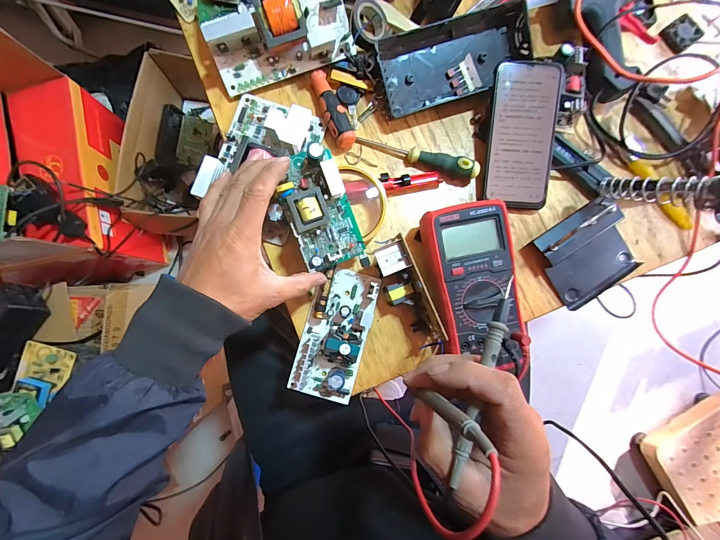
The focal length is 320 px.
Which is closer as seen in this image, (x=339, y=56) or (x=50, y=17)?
(x=339, y=56)

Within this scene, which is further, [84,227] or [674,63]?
[84,227]

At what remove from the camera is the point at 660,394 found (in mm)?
926

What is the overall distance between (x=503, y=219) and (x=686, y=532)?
38.42 inches

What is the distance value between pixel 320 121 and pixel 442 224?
19.9cm

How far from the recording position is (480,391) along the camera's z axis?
0.197 meters

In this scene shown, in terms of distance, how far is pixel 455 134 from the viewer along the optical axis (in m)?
0.403

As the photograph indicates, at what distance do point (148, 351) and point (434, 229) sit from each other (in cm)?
27.8

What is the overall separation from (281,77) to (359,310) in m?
0.298

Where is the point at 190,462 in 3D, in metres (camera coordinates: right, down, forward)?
(-0.460, 0.523, 0.864)

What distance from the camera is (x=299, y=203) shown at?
323 mm

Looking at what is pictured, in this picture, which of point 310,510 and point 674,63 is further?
point 674,63

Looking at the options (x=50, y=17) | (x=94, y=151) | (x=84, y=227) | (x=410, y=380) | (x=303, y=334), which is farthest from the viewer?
(x=50, y=17)

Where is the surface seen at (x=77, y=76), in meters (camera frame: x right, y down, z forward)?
(-0.831, -0.570, 0.937)

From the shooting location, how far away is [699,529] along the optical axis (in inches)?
28.83

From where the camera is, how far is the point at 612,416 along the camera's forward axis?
0.944 metres

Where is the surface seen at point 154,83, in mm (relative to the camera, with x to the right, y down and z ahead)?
(-514, -465, 797)

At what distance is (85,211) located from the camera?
65.2cm

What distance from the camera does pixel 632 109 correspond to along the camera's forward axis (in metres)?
0.408

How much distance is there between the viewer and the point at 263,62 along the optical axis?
0.379 meters

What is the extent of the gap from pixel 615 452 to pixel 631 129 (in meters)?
0.965

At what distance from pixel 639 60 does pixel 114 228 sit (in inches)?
38.55

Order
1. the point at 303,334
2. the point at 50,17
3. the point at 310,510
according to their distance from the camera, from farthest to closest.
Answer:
the point at 50,17 → the point at 303,334 → the point at 310,510
